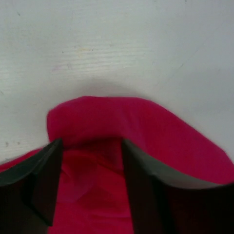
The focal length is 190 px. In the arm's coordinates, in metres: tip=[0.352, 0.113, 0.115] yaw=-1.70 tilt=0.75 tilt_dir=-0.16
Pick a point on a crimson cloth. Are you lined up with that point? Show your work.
Crimson cloth: pixel (129, 122)
Going straight down, the gripper lands at: (91, 134)
Error right in the picture ≈ 0.040 m
Error up in the picture ≈ 0.007 m
Picture right, in the arm's axes = (cos(yaw), sin(yaw)) = (cos(-1.70), sin(-1.70)) = (-0.129, -0.992)
Picture up, in the arm's axes = (-sin(yaw), cos(yaw)) = (0.992, -0.129)
Move = error right · picture right + error up · picture up = 0.040 · (-0.129, -0.992) + 0.007 · (0.992, -0.129) = (0.002, -0.041) m
Target = tip + move = (0.352, 0.113) + (0.002, -0.041) = (0.354, 0.072) m
Length of the move = √(0.002² + (-0.041)²) = 0.041 m
Lined up (within 0.02 m)? 0.041 ≥ 0.02, so no
